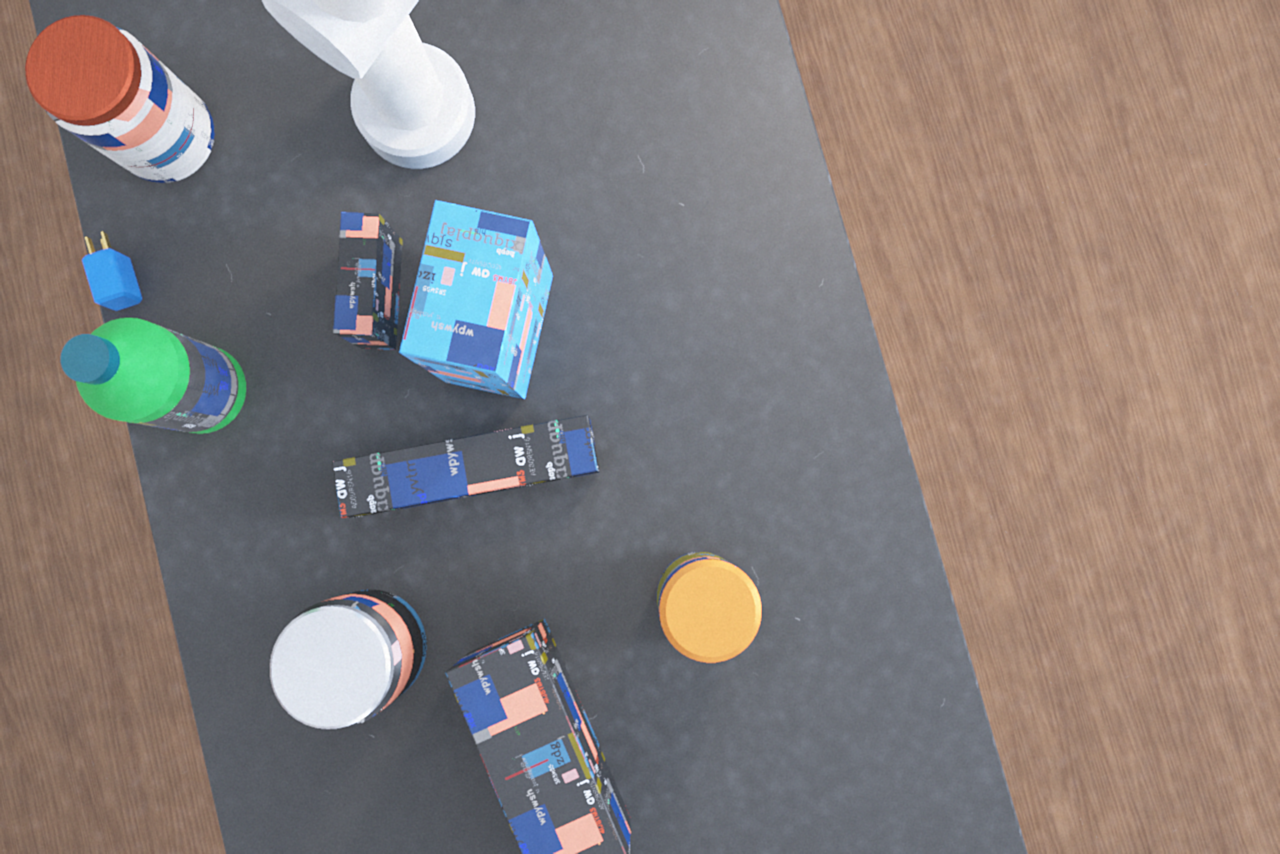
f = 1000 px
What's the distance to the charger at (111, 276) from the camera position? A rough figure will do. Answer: 76 cm
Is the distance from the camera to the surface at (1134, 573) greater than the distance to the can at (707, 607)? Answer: yes
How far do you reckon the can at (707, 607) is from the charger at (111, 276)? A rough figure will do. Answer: 51 cm
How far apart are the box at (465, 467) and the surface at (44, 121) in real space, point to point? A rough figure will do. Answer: 111 cm
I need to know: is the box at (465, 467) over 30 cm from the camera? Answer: yes
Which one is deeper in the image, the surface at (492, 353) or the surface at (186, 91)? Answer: the surface at (186, 91)
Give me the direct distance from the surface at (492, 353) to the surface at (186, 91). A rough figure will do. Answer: 34 cm
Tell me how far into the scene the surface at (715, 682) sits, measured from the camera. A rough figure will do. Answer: 76 cm
